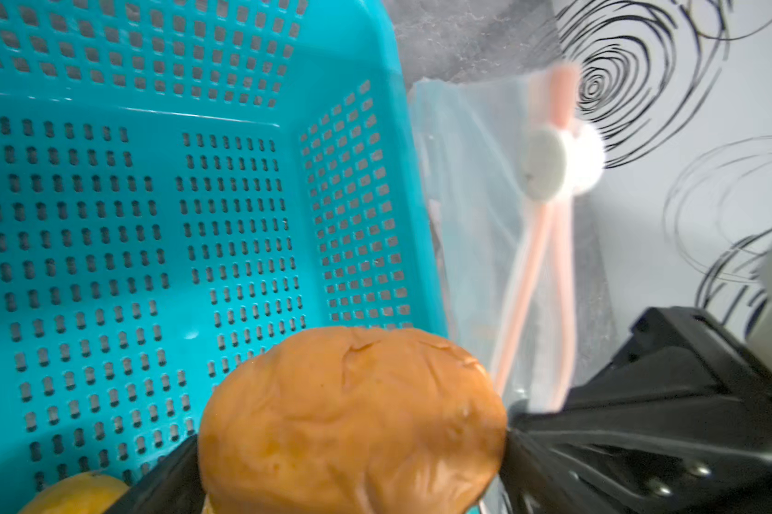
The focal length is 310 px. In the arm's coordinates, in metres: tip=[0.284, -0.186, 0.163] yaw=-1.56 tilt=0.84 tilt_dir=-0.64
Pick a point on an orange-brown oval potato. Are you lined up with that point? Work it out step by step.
Orange-brown oval potato: pixel (352, 429)
Spot straight below the gripper: (351, 454)
Gap right in the picture ≈ -0.013 m
Gap up in the picture ≈ 0.013 m
Picture right, in the arm's axes = (cos(yaw), sin(yaw)) = (cos(-1.56), sin(-1.56)) = (0.011, -1.000)
Picture up, in the arm's axes = (-sin(yaw), cos(yaw)) = (1.000, 0.011)
Move = gap right * picture right + gap up * picture up = -0.013 * (0.011, -1.000) + 0.013 * (1.000, 0.011) = (0.013, 0.013) m
New position = tip + move = (0.284, -0.186) + (0.013, 0.013) = (0.297, -0.173) m
Distance to move = sqrt(0.013^2 + 0.013^2) = 0.018 m
Lined up (within 0.02 m)? 0.018 < 0.02, so yes
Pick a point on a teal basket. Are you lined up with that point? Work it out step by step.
Teal basket: pixel (167, 206)
Spot straight below the gripper: (351, 454)
Gap right in the picture ≈ -0.048 m
Gap up in the picture ≈ 0.114 m
Picture right, in the arm's axes = (cos(yaw), sin(yaw)) = (cos(-1.56), sin(-1.56)) = (0.011, -1.000)
Picture up, in the arm's axes = (-sin(yaw), cos(yaw)) = (1.000, 0.011)
Move = gap right * picture right + gap up * picture up = -0.048 * (0.011, -1.000) + 0.114 * (1.000, 0.011) = (0.113, 0.049) m
New position = tip + move = (0.284, -0.186) + (0.113, 0.049) = (0.397, -0.137) m
Distance to move = sqrt(0.113^2 + 0.049^2) = 0.123 m
Lined up (within 0.02 m)? 0.123 >= 0.02, so no
